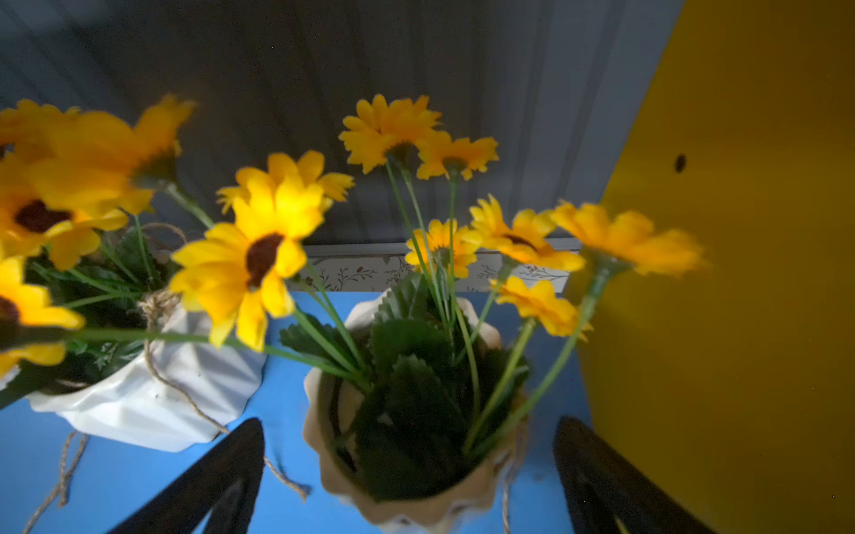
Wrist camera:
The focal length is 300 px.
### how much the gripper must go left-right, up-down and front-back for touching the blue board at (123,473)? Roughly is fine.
7in to the left, 4in down and 2in forward in the gripper frame.

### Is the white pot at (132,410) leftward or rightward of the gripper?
Hmm, left.

